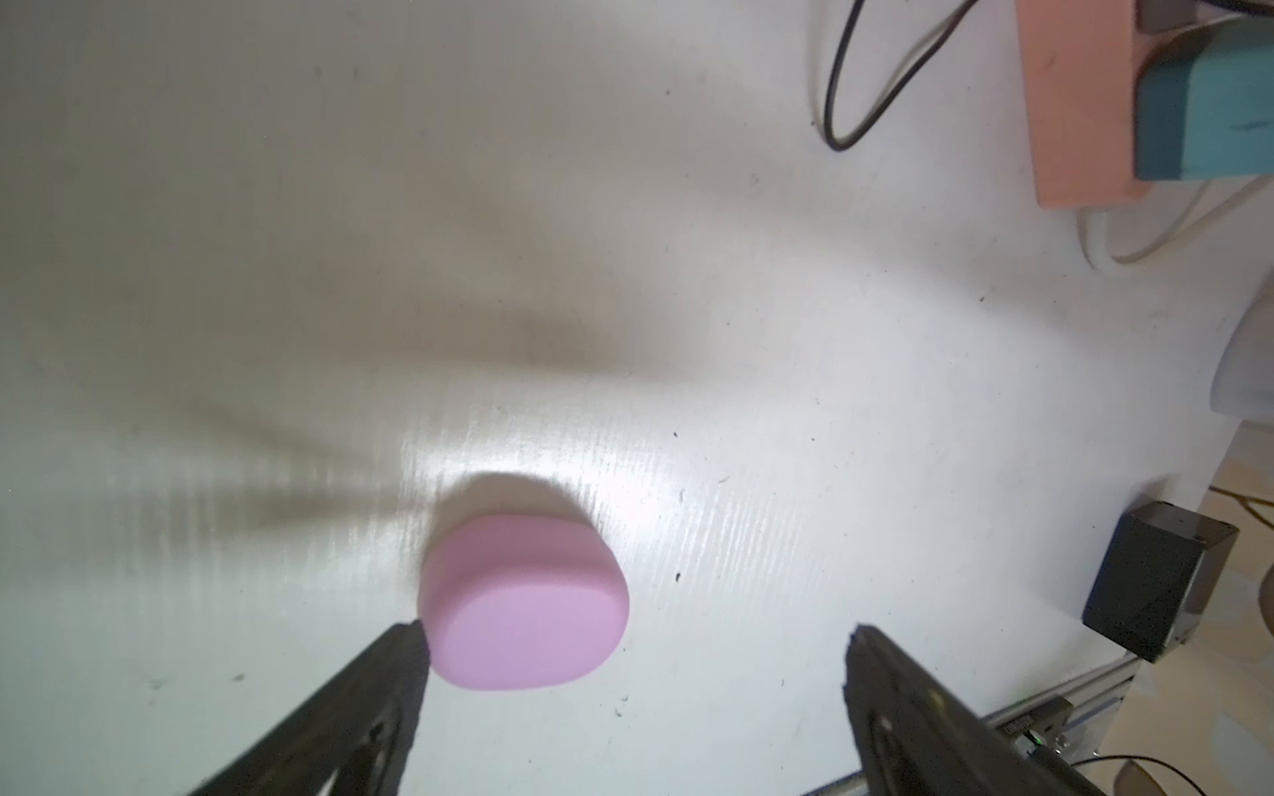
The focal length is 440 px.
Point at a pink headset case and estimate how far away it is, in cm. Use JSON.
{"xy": [523, 613], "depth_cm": 11.3}
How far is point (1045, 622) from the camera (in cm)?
35.1
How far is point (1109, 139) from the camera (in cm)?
17.3
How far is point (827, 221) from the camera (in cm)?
15.3
